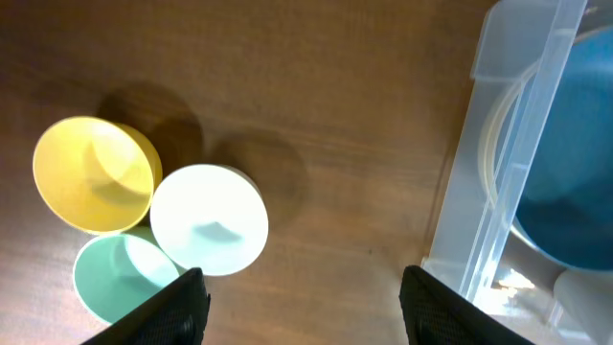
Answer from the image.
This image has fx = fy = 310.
Where, right or left, would the green cup near (124,269) be in a top-bottom flipped copy of the picture? -> Left.
If the green cup near (124,269) were removed, would the number of items to the left of the gripper, from the camera's view, go down? -> Yes.
